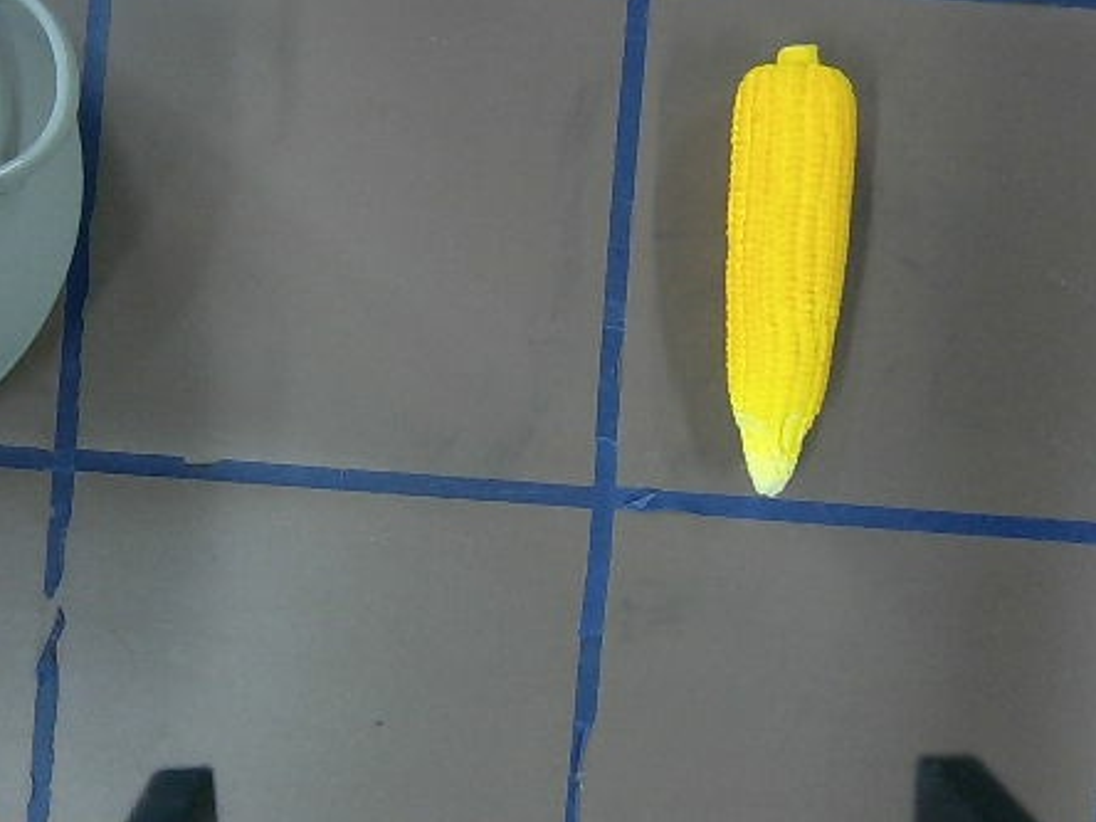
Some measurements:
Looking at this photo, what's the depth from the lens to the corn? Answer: 0.471 metres.
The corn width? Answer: 0.047 metres.
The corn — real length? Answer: 0.188 metres.
